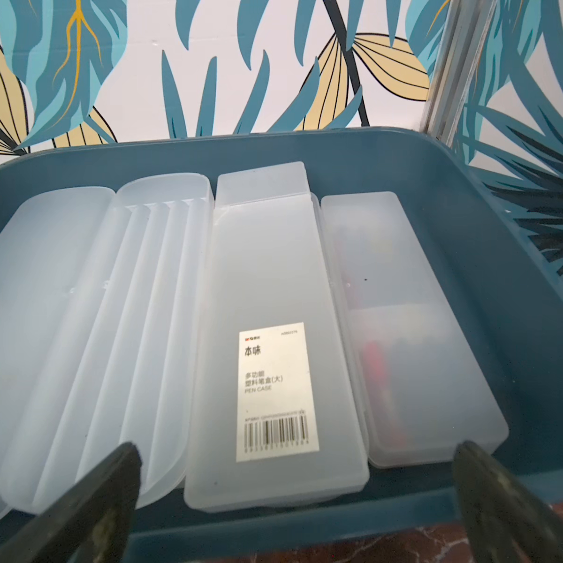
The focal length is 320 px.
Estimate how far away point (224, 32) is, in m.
0.35
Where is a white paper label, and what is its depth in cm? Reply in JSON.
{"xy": [275, 403], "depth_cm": 13.5}
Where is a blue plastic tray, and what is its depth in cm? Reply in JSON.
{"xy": [553, 368], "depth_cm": 15.0}
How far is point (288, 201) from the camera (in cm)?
22.7
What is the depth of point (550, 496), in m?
0.10
